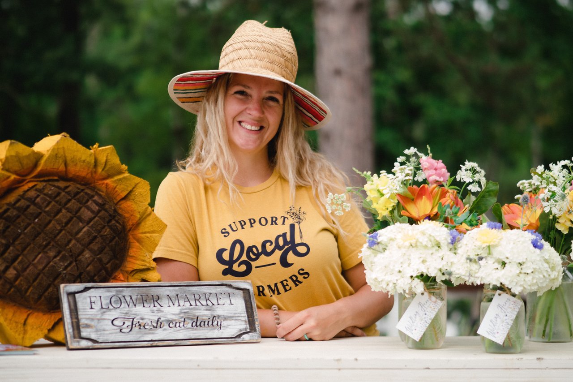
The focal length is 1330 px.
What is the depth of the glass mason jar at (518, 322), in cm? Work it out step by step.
Opposite edges: (498, 288), (498, 353)
Real size ≈ 11.0 cm
Size in the image = 353 − 288 = 65 px
Depth = focal length × real size / size in the image = 1330 × 11.0 / 65 = 225.1 cm
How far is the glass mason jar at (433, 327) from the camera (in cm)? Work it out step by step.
Opposite edges: (426, 284), (426, 349)
Real size ≈ 11.2 cm
Size in the image = 349 − 284 = 65 px
Depth = focal length × real size / size in the image = 1330 × 11.2 / 65 = 229.2 cm
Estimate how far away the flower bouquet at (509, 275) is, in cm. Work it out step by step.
Opposite edges: (538, 233), (479, 333)
Real size ≈ 19.4 cm
Size in the image = √((538 − 479)² + (333 − 233)²) = 116 px
Depth = focal length × real size / size in the image = 1330 × 19.4 / 116 = 222.4 cm
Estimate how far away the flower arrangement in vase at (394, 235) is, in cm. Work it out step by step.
Opposite edges: (411, 147), (411, 348)
Real size ≈ 34.6 cm
Size in the image = 348 − 147 = 201 px
Depth = focal length × real size / size in the image = 1330 × 34.6 / 201 = 228.9 cm
